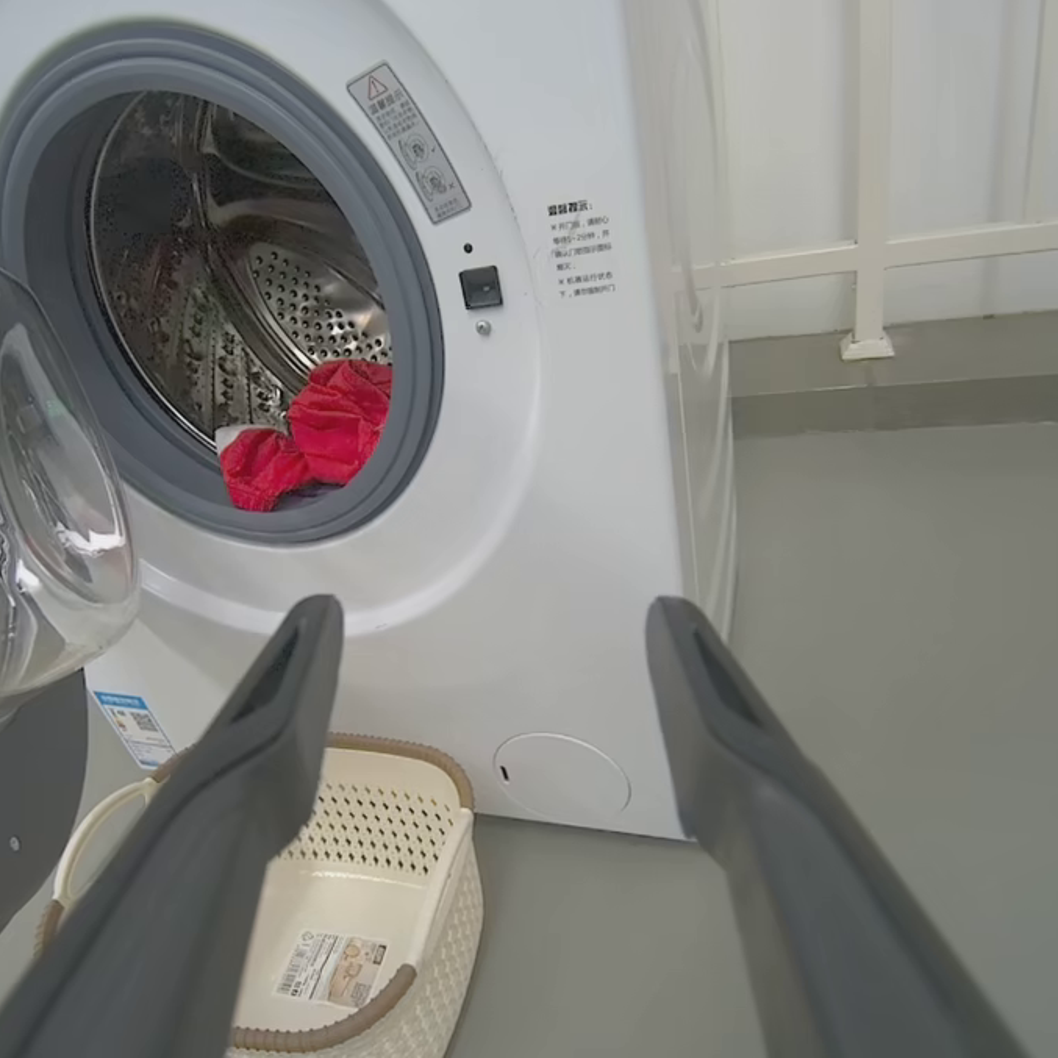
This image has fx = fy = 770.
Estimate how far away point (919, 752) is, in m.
0.617
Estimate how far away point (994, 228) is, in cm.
100.0
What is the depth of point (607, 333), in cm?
38.4
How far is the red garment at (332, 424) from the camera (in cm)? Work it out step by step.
Physical span ~ 9.5 cm
Opposite edges: (312, 476), (359, 361)
Apparent span = sqrt((359 - 312)**2 + (476 - 361)**2) = 124 px
Distance from the camera = focal length * physical span / apparent span = 770 * 9.5 / 124 = 59.0 cm
